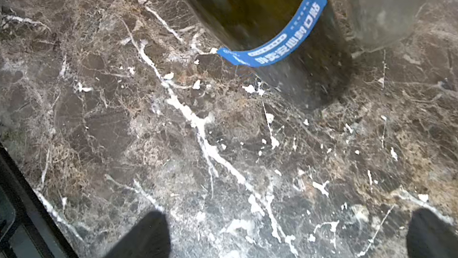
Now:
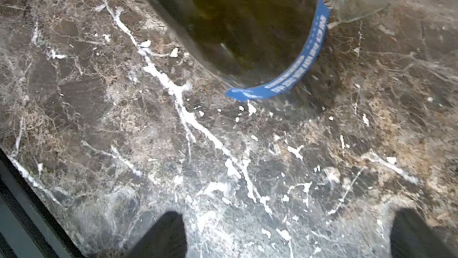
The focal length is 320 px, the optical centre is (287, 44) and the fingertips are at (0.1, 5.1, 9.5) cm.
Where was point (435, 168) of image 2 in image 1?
out of view
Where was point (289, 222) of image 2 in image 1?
out of view
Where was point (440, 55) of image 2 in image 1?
out of view
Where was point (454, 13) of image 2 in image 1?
out of view
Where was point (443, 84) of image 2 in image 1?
out of view
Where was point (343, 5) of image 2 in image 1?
[365, 34]
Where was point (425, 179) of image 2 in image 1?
out of view
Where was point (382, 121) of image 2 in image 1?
[411, 156]
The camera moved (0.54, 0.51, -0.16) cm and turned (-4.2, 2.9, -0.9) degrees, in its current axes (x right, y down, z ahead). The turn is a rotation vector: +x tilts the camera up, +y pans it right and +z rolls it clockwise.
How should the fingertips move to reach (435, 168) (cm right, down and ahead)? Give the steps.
Same point in image 1: out of view, so can't triangulate
Depth ≈ 25.6 cm
Right of the camera ≈ 11.8 cm
Down from the camera ≈ 9.2 cm
From the fingertips = (right, down, depth) − fingertips = (11.8, 9.2, 25.6) − (0.1, 5.1, 9.5) = (11.7, 4.1, 16.1) cm
Between the fingers? no
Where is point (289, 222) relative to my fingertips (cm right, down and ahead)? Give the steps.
Same point in image 1: out of view, so can't triangulate
Depth ≈ 26.8 cm
Right of the camera ≈ 0.2 cm
Down from the camera ≈ 13.9 cm
From the fingertips = (right, down, depth) − fingertips = (0.2, 13.9, 26.8) − (0.1, 5.1, 9.5) = (0.1, 8.8, 17.3) cm
Between the fingers? no
